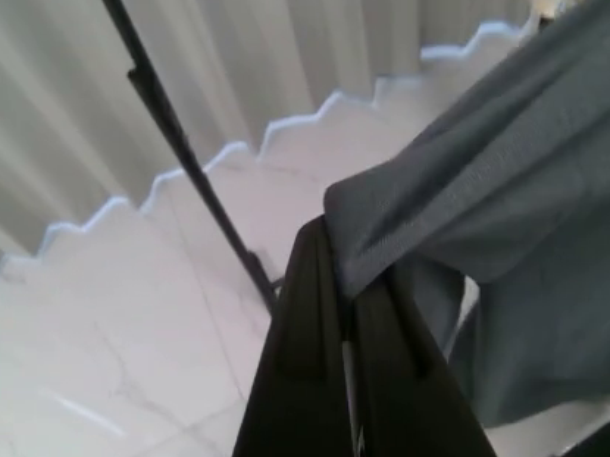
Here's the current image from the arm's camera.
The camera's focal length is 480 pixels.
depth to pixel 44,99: 3.9 ft.
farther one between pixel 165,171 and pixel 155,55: Pixel 165,171.
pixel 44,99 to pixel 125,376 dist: 2.4 ft.
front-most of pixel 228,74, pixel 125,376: Pixel 125,376.
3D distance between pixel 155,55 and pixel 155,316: 2.3 ft.
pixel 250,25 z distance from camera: 4.3 ft.
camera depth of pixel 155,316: 4.2 ft.
